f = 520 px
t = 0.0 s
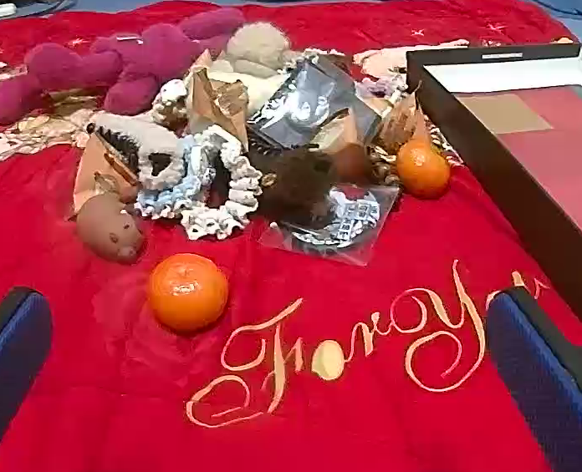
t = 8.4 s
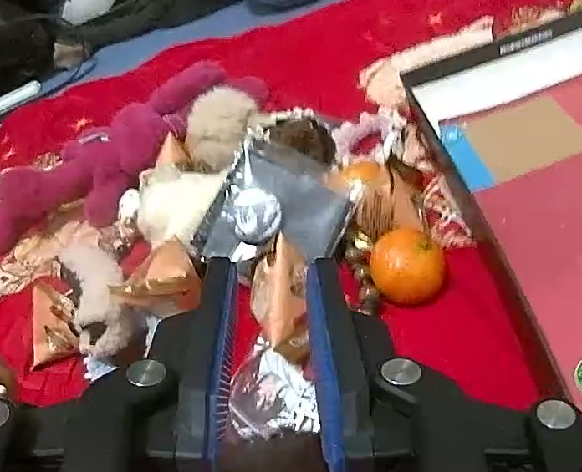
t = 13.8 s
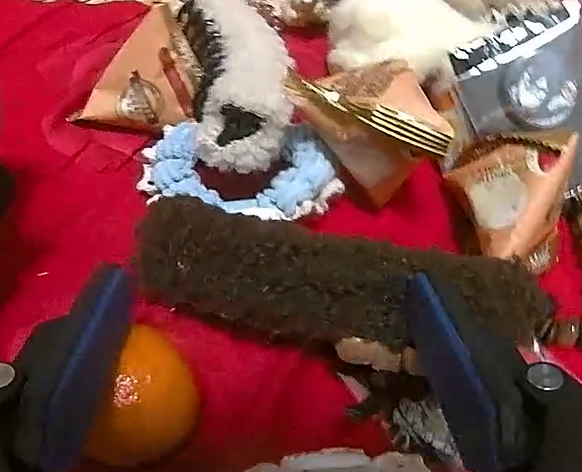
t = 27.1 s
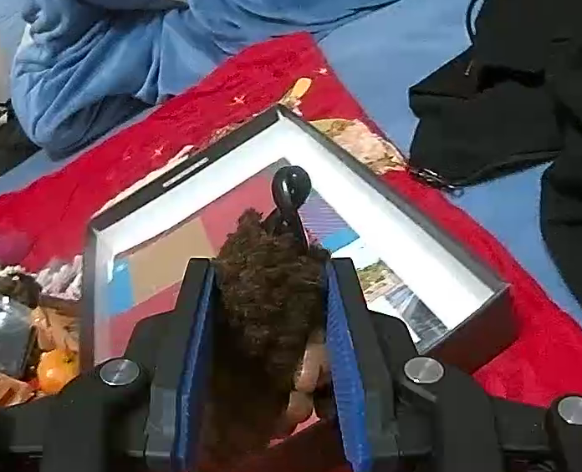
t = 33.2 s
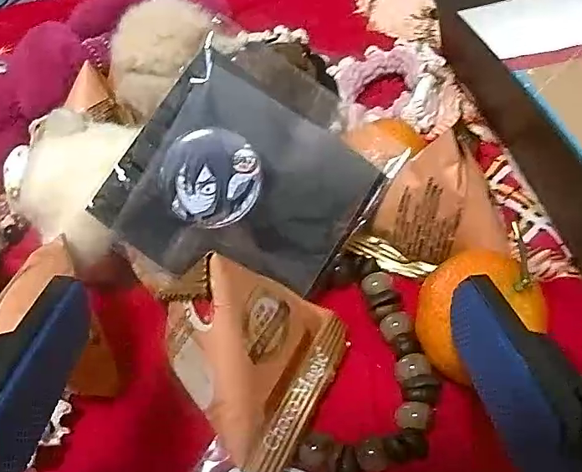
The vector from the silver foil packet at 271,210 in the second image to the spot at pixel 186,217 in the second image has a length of 5.9 cm.
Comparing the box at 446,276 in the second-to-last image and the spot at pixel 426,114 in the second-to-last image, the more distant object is the spot at pixel 426,114 in the second-to-last image.
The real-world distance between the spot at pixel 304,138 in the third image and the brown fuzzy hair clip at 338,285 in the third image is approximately 6.1 cm.
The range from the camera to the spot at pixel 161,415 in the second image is 7.8 cm.
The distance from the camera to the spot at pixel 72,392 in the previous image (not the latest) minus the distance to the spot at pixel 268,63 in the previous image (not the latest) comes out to -58.4 cm.
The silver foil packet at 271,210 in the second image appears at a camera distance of 28.1 cm.
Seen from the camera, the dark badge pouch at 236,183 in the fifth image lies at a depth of 15.0 cm.
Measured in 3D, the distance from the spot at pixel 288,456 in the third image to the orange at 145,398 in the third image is 4.1 cm.
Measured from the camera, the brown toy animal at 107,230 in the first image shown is 27.6 cm away.
